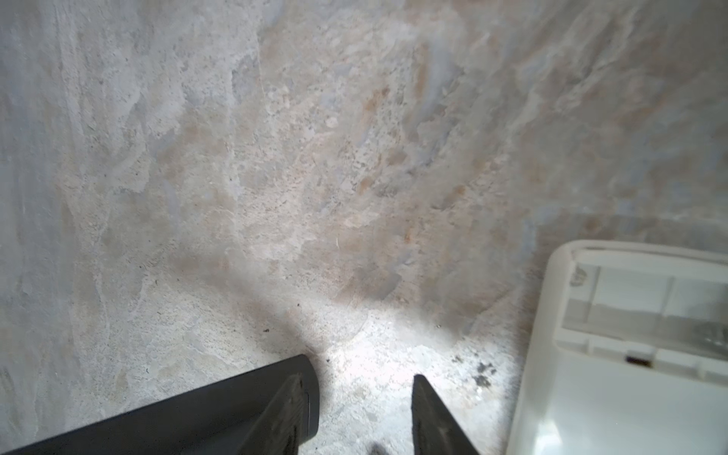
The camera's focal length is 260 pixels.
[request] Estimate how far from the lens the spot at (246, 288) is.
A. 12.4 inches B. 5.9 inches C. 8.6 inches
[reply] B.
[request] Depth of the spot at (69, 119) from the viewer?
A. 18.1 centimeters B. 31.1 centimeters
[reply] A.
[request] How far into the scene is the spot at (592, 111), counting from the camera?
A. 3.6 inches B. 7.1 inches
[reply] A.
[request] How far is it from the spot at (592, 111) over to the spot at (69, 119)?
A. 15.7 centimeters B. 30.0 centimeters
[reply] B.
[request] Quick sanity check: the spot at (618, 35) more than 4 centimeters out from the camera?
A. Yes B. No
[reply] A.
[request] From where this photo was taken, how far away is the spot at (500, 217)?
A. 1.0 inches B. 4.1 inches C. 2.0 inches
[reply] B.
